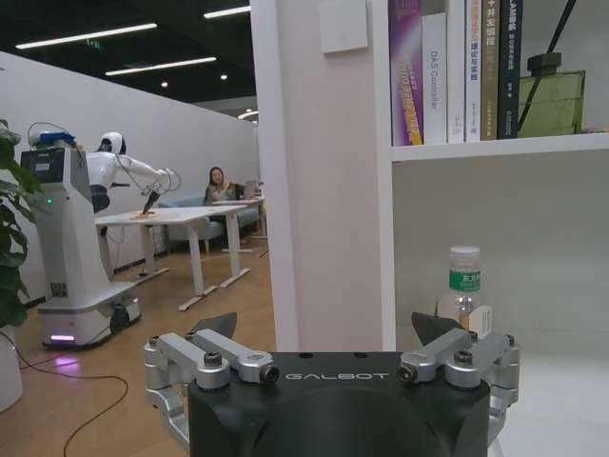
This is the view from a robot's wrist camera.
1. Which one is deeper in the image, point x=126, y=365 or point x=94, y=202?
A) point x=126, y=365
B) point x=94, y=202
B
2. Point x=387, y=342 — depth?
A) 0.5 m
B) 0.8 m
A
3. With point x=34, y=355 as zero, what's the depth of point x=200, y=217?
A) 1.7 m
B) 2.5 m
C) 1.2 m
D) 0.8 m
D
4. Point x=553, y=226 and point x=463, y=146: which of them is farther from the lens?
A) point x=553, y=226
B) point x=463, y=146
A
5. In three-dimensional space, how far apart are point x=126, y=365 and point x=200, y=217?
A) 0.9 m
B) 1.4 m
B
